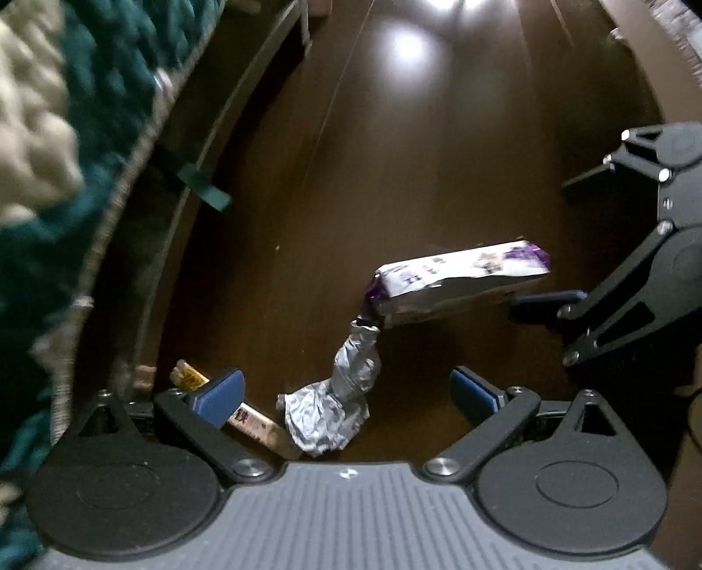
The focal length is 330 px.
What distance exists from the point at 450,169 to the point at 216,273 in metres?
0.277

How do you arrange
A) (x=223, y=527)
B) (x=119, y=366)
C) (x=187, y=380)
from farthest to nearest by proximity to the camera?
(x=187, y=380) → (x=119, y=366) → (x=223, y=527)

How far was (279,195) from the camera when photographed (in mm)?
323

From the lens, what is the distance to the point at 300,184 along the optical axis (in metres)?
0.326

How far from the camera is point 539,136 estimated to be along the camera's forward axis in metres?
0.370

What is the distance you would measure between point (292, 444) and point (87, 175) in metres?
0.266

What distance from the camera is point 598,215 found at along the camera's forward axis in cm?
36.0

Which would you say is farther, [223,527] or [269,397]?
[269,397]

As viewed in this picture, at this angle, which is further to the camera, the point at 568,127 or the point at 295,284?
the point at 568,127

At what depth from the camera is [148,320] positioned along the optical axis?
0.673 feet

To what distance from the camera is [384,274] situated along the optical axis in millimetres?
268

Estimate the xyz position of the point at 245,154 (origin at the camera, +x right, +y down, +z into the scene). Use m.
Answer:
(-0.111, -0.149, 0.325)

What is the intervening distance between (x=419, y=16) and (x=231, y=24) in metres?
0.356

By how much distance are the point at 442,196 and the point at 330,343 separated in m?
0.195

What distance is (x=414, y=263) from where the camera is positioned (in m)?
0.270

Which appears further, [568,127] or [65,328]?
[568,127]

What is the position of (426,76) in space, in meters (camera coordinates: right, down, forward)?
(0.106, -0.289, 0.364)

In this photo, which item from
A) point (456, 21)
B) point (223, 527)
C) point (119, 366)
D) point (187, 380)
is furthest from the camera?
point (456, 21)

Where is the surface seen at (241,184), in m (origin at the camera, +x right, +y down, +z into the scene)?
(-0.111, -0.112, 0.321)

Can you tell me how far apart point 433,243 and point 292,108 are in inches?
8.85

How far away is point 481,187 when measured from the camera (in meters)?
0.344

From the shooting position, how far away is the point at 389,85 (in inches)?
14.03

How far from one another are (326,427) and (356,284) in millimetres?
137
